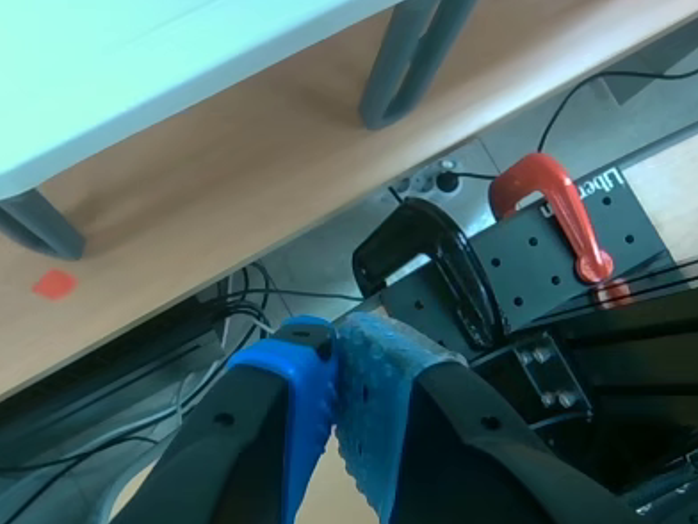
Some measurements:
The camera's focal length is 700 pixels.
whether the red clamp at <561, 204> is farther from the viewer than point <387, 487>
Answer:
yes
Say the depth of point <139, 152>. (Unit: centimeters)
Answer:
48.6 cm
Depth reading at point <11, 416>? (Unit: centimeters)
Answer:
58.7 cm
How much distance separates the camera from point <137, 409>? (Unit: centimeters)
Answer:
107.9 cm
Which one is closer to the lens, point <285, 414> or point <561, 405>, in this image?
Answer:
point <285, 414>
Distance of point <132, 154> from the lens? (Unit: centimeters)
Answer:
48.5 cm
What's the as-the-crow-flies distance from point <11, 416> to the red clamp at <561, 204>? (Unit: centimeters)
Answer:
48.4 cm
